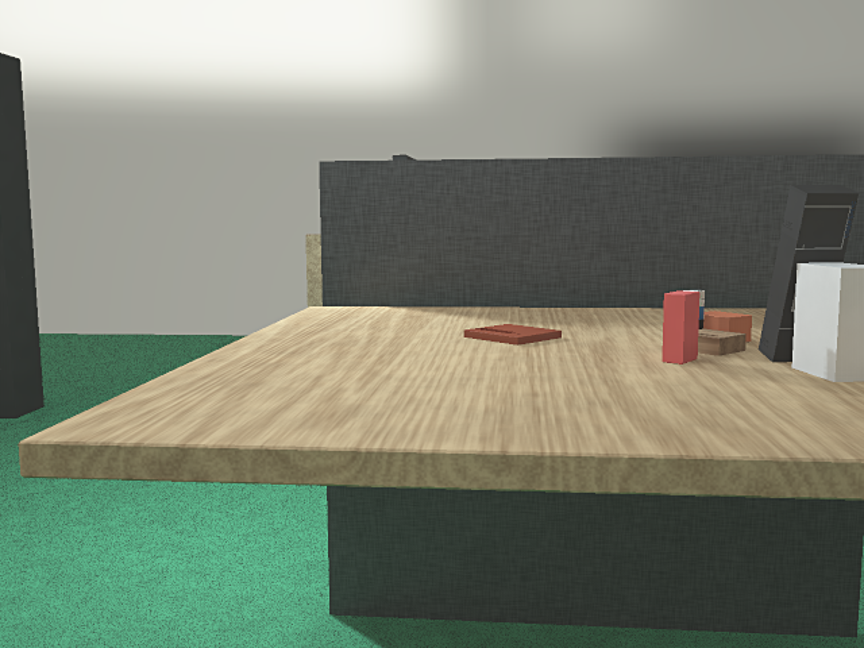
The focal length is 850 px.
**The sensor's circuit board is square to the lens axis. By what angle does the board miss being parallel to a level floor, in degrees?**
82

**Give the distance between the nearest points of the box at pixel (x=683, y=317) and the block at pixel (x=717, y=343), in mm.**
38

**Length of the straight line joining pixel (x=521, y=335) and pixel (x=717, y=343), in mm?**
247

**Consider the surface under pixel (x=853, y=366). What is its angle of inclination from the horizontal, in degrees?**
90

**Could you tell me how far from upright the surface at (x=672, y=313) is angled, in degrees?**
0

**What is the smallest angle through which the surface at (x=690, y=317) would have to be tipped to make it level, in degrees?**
90

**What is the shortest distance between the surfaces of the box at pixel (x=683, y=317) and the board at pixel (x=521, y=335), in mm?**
194

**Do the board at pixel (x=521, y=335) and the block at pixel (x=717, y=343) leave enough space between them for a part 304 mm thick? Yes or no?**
No.

